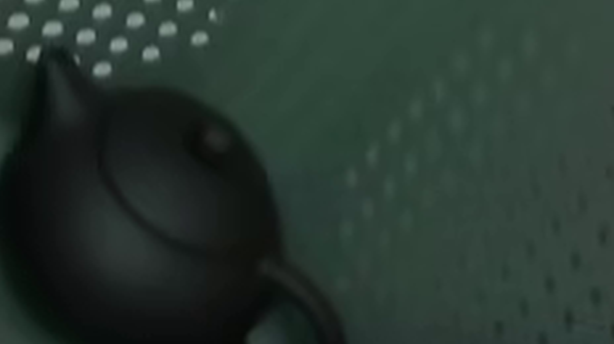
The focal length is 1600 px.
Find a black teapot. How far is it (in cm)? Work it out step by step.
Position in the image: (138, 226)
Edges: (0, 174), (310, 283)
Size in pixels = sqrt((310 - 0)**2 + (283 - 174)**2) = 329 px
Physical size ~ 8.6 cm
Depth = focal length * physical size / size in pixels = 1600 * 8.6 / 329 = 41.8 cm
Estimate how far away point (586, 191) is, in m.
0.380
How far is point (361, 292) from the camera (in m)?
0.442
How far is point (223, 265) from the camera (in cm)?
40.5
